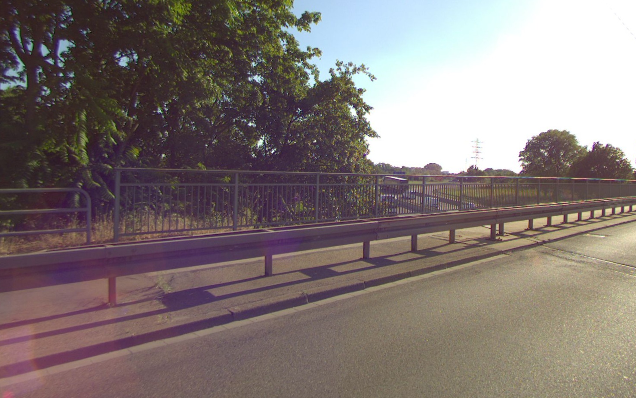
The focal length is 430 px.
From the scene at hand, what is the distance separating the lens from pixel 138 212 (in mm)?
9424

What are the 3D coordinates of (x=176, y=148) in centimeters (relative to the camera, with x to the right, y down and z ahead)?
(-399, -139, 1213)

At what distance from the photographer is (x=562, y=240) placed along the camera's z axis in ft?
32.4

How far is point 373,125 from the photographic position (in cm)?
1454

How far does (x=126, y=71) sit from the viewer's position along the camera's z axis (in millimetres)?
9329

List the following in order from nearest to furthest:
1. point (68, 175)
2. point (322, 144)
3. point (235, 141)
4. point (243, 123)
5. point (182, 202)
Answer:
point (68, 175), point (182, 202), point (235, 141), point (322, 144), point (243, 123)

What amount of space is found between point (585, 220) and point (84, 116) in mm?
13884

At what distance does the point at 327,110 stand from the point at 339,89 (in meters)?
1.17

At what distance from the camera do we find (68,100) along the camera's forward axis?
8275 millimetres

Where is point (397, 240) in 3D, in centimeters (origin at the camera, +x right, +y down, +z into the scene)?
(163, 81, 878)

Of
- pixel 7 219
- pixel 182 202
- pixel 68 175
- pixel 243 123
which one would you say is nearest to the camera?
pixel 7 219

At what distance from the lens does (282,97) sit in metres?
14.3

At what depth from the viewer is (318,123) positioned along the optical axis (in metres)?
16.1

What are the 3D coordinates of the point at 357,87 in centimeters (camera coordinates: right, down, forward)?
(134, -363, 1420)

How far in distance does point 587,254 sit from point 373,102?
7.71m

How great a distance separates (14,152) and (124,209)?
87.9 inches

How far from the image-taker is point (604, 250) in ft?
27.5

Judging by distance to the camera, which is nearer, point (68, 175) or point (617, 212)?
point (68, 175)

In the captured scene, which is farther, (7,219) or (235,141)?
(235,141)

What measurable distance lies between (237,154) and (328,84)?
420 centimetres

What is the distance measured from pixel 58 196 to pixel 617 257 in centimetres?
1140

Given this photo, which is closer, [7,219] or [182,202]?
[7,219]

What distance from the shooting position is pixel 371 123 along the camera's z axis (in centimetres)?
1451
